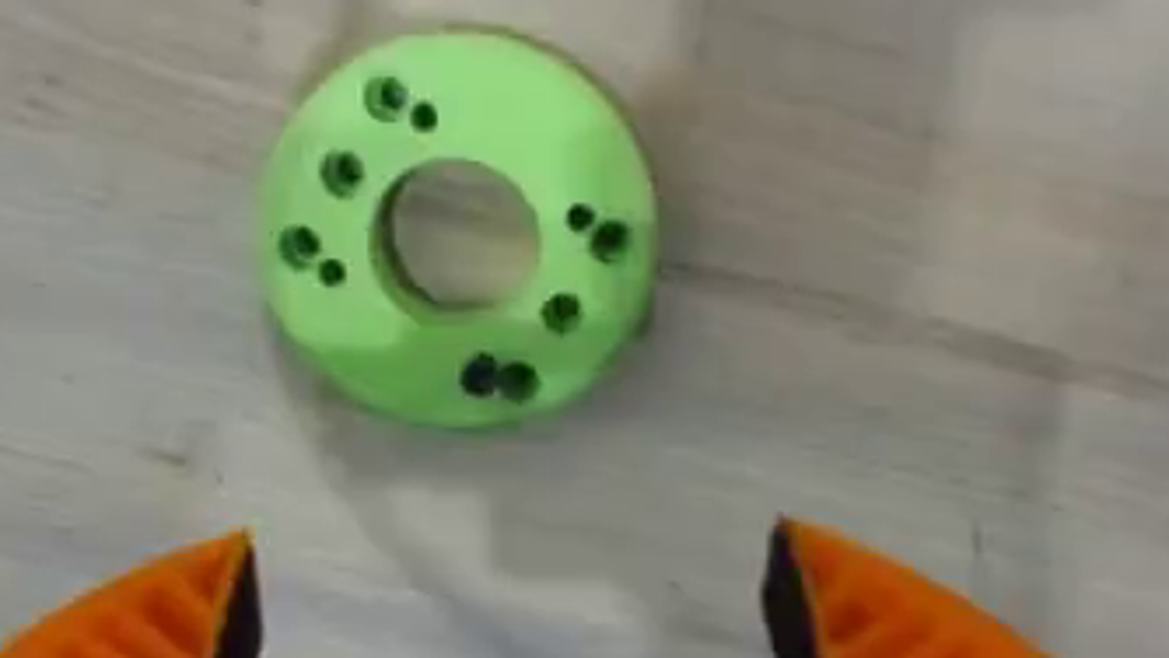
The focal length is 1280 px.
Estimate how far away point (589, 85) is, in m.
0.27
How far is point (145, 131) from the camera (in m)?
0.30
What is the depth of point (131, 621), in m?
0.18
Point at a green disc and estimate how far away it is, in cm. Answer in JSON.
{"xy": [453, 92], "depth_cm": 26.9}
